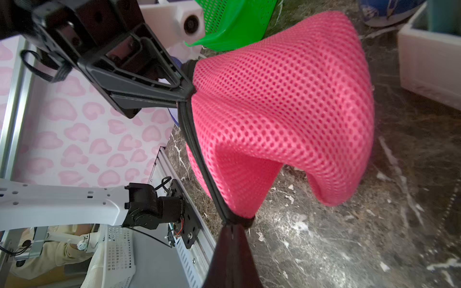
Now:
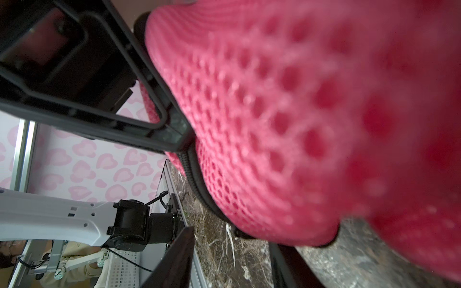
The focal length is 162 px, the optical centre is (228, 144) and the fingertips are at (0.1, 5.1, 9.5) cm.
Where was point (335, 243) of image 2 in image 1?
[332, 209]
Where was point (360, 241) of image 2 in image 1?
[348, 207]
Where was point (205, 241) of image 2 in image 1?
[217, 217]
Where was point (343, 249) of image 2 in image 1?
[337, 213]
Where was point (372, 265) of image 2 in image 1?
[355, 219]
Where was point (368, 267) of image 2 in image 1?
[352, 221]
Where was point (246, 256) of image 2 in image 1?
[261, 225]
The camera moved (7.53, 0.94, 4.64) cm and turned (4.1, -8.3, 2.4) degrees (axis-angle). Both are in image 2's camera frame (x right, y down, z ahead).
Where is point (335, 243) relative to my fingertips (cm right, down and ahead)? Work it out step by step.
In image 1: (332, 209)
Lens distortion: small
With the camera's turn undone = (332, 209) rotated by (-4.1, 8.3, -2.4) degrees = (377, 226)
Disparity in x = 377 − 335 = 42 px
Pixels from centre = 377 − 228 = 149 px
Depth = (focal length × move right − pixels from centre × move ahead) ÷ disparity = (162 × 7.53 − 149 × 4.64) ÷ 42 = (1219.86 − 691.36) ÷ 42 = 528.5 ÷ 42 = 12.6 cm
Right of the camera ≈ 8.3 cm
Down from the camera ≈ 7.2 cm
Offset = (right, down, depth) − fingertips = (8.3, 7.2, 12.6) − (0.1, 5.1, 9.5) = (8.2, 2.1, 3.1) cm
Between the fingers? no
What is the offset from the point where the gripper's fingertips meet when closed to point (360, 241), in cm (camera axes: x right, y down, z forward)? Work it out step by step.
In image 1: (348, 207)
Lens distortion: small
With the camera's turn undone = (348, 207) rotated by (-4.1, 8.3, -2.4) degrees = (398, 224)
Disparity in x = 398 − 360 = 38 px
Pixels from centre = 398 − 228 = 170 px
Depth = (focal length × move right − pixels from centre × move ahead) ÷ disparity = (162 × 7.53 − 170 × 4.64) ÷ 38 = (1219.86 − 788.8) ÷ 38 = 431.06 ÷ 38 = 11.3 cm
Right of the camera ≈ 9.3 cm
Down from the camera ≈ 6.3 cm
Offset = (right, down, depth) − fingertips = (9.3, 6.3, 11.3) − (0.1, 5.1, 9.5) = (9.2, 1.2, 1.8) cm
Between the fingers? no
